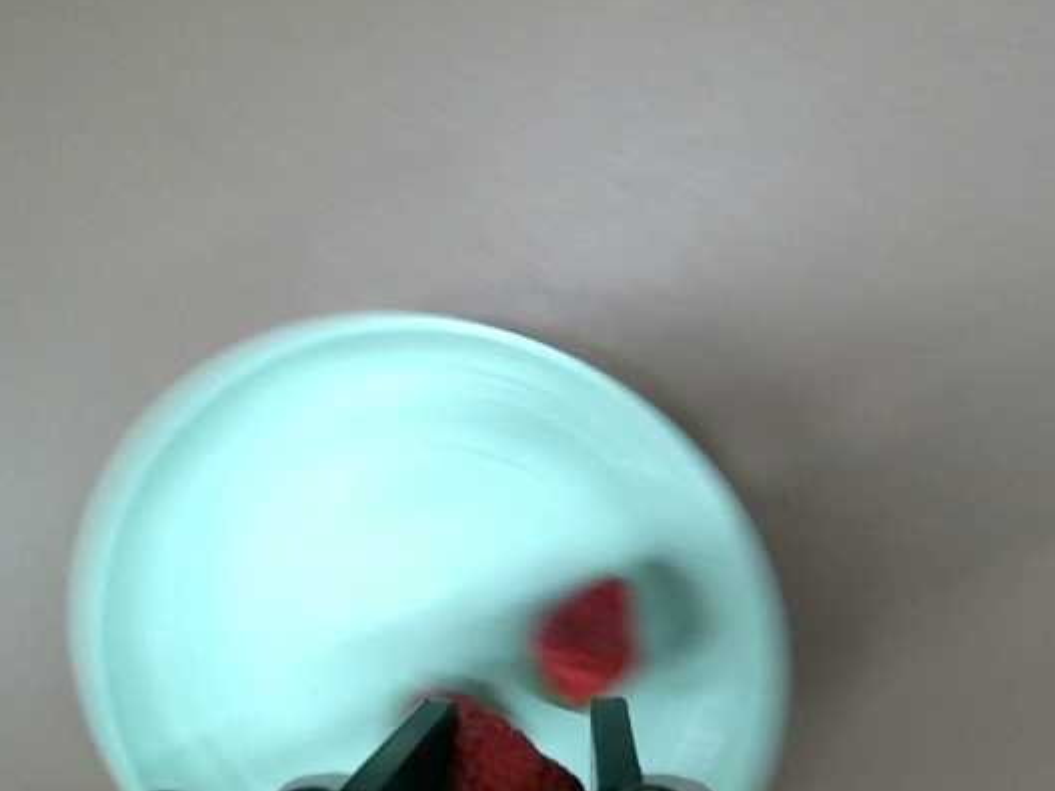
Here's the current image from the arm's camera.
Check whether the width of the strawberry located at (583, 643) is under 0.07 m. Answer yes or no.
Yes
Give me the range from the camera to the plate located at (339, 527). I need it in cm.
22.9 cm, roughly.
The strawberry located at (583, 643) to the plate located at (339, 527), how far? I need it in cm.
It's about 8.0 cm.
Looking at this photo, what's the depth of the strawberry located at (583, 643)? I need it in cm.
Looks like 21.0 cm.
